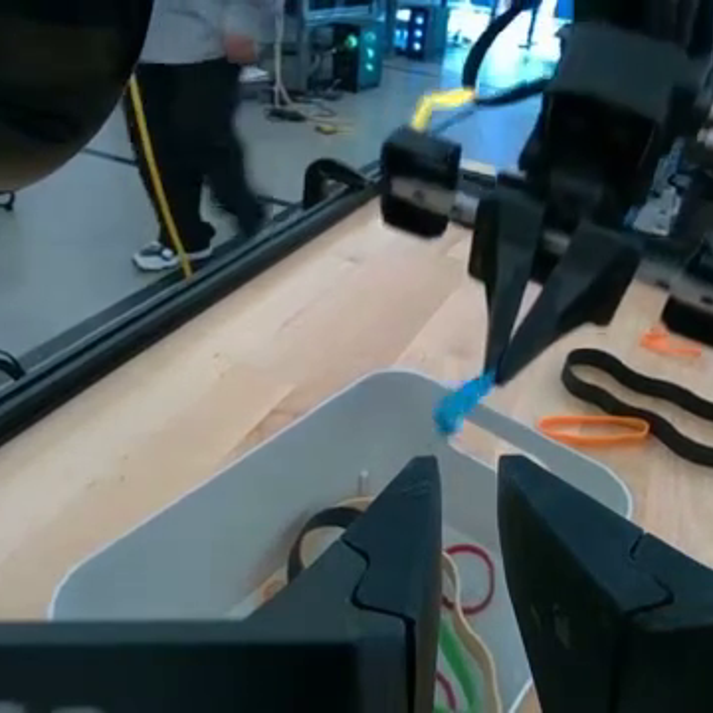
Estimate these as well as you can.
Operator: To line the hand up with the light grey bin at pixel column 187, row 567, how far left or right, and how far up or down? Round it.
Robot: left: 0.10 m; down: 0.11 m
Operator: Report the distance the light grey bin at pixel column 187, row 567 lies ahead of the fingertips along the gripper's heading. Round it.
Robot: 0.11 m
